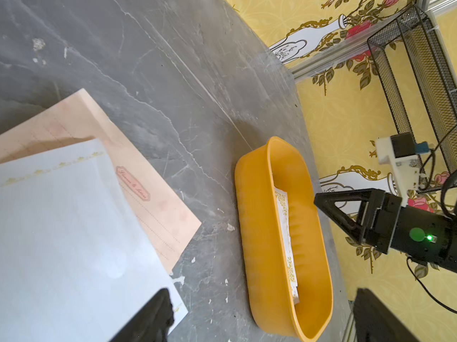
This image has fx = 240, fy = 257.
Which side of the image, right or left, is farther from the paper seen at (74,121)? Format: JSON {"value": "right"}
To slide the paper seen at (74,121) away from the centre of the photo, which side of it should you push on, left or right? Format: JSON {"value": "right"}
